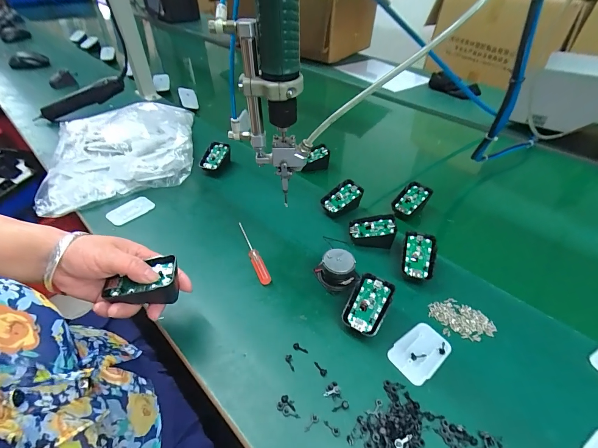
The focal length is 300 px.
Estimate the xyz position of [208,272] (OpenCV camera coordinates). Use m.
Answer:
(-0.128, 0.068, 0.427)

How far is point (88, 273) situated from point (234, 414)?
199 mm

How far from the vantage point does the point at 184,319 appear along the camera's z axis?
37.1cm

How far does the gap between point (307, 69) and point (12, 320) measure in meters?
1.143

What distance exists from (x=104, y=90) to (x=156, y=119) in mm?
322

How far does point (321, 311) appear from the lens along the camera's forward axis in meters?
0.378

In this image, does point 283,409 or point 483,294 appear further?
point 483,294

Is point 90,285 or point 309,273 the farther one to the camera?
point 309,273

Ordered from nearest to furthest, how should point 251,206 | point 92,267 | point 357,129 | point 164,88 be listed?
point 92,267 < point 251,206 < point 164,88 < point 357,129

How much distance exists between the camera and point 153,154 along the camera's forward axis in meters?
0.580

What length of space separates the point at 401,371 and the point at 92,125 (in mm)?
736

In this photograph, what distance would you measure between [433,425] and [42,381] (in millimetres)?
331

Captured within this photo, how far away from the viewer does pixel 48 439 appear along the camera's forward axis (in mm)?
206

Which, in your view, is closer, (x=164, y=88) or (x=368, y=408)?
(x=368, y=408)

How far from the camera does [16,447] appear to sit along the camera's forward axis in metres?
0.189

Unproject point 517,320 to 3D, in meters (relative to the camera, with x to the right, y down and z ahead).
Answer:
(0.272, 0.119, 0.373)

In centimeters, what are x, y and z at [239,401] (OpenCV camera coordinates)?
(-6.0, 17.9, 30.3)

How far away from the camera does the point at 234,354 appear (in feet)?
1.107

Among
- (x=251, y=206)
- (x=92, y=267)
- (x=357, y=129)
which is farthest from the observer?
(x=357, y=129)

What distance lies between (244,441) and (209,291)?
178mm

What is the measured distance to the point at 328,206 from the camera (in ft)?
1.643

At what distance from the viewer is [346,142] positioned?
1.406 meters

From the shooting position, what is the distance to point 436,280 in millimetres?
409
